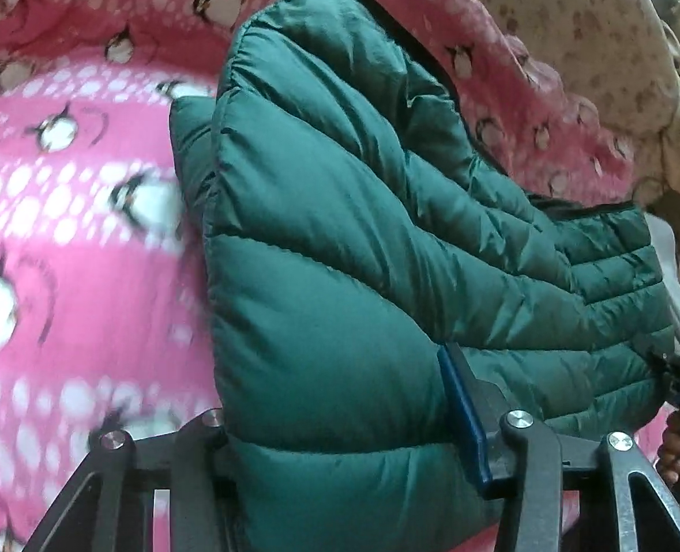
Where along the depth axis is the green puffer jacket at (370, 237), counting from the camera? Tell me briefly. Around 10.1 cm.
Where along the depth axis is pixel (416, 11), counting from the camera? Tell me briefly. Around 31.4 cm.
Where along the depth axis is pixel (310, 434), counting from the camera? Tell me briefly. Around 7.6 cm.
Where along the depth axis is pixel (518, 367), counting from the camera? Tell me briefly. Around 14.0 cm.
